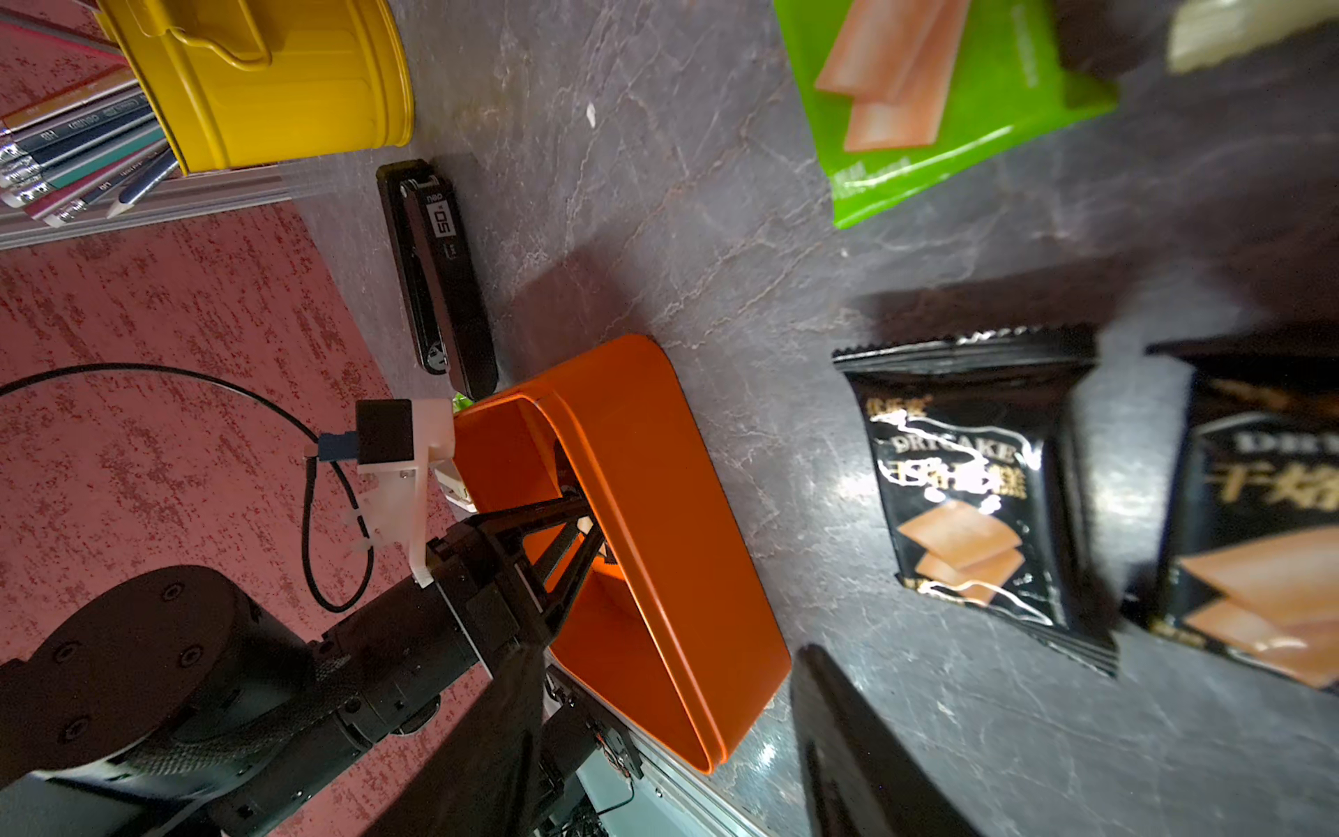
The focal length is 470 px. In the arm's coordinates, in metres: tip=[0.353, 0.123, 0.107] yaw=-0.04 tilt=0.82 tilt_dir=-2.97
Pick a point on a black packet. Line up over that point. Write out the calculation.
Black packet: at (964, 402)
Where the gripper would land: (884, 452)
Gap right in the image ≈ 0.017 m
Gap up in the image ≈ 0.034 m
Image right, in the arm's axes = (cos(yaw), sin(yaw)) = (cos(-0.04), sin(-0.04)) = (0.999, -0.040)
Image up, in the arm's axes = (-sin(yaw), cos(yaw)) = (0.040, 0.999)
Move = gap right * image right + gap up * image up = 0.017 * (0.999, -0.040) + 0.034 * (0.040, 0.999) = (0.018, 0.033) m
New position = tip + move = (0.353, 0.123) + (0.018, 0.033) = (0.371, 0.156) m
Length of the move = sqrt(0.018^2 + 0.033^2) = 0.038 m
Lined up before the move (within 0.02 m)? 0.038 >= 0.02, so no
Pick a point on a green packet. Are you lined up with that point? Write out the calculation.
Green packet: at (1015, 97)
Where the gripper would land: (884, 452)
Gap right in the image ≈ 0.006 m
Gap up in the image ≈ 0.090 m
Image right, in the arm's axes = (cos(yaw), sin(yaw)) = (cos(-0.04), sin(-0.04)) = (0.999, -0.040)
Image up, in the arm's axes = (-sin(yaw), cos(yaw)) = (0.040, 0.999)
Move = gap right * image right + gap up * image up = 0.006 * (0.999, -0.040) + 0.090 * (0.040, 0.999) = (0.010, 0.090) m
New position = tip + move = (0.353, 0.123) + (0.010, 0.090) = (0.363, 0.213) m
Length of the move = sqrt(0.010^2 + 0.090^2) = 0.091 m
Lined up (within 0.02 m)? 0.091 >= 0.02, so no
